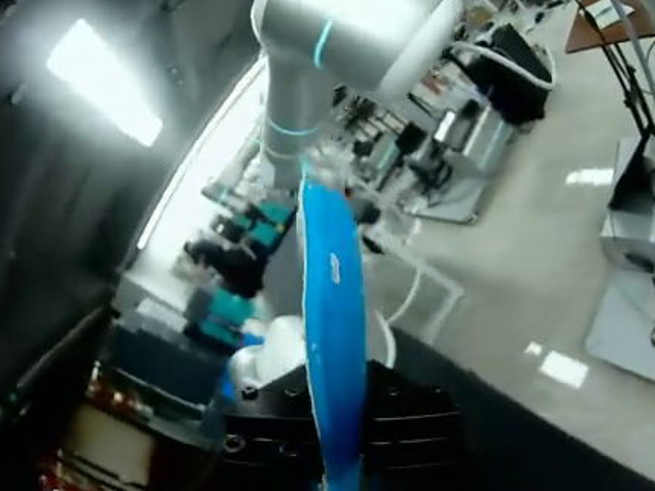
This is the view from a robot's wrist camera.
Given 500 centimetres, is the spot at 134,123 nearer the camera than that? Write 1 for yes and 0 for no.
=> 1
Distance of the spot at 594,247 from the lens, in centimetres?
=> Roughly 97.0 centimetres.
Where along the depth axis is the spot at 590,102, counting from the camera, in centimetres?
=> Roughly 126.1 centimetres.
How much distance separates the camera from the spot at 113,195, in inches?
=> Roughly 161.9 inches.
